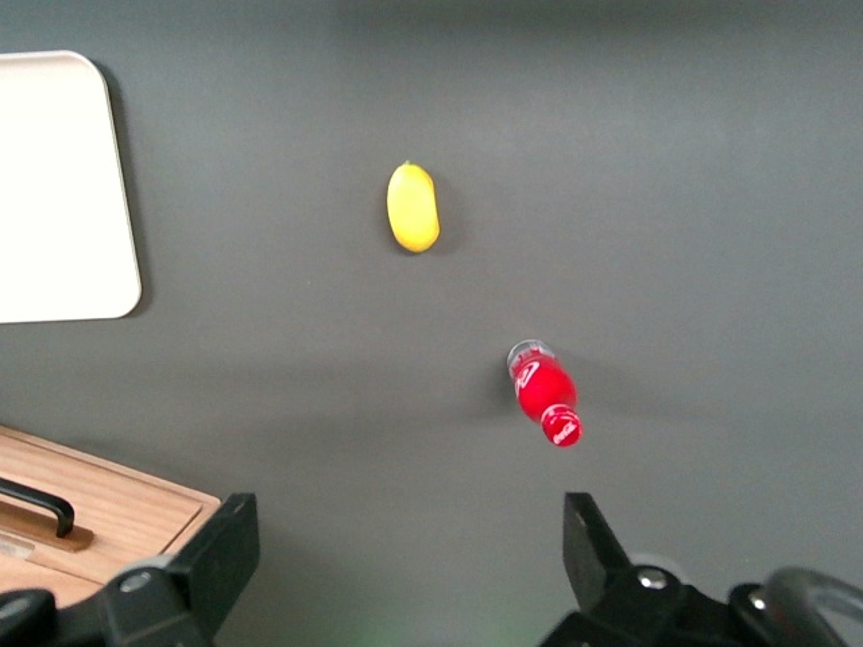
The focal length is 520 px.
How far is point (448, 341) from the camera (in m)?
0.564
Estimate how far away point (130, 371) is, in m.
0.577
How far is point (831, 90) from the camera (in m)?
0.505
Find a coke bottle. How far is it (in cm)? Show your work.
Pixel: (546, 394)
Edge pixels: (523, 409), (570, 376)
Size in pixels = sqrt((570 - 523)^2 + (409 - 376)^2) = 57 px
Real size: about 5.1 cm
Depth = focal length * real size / size in pixels = 520 * 5.1 / 57 = 46.5 cm
